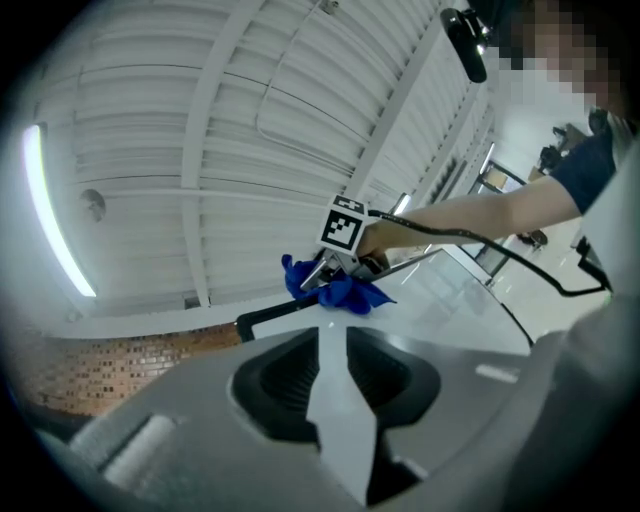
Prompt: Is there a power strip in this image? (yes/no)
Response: No.

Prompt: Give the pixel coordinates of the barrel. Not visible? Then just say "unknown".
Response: unknown

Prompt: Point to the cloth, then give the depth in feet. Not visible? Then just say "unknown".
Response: (339, 291), 0.9 feet

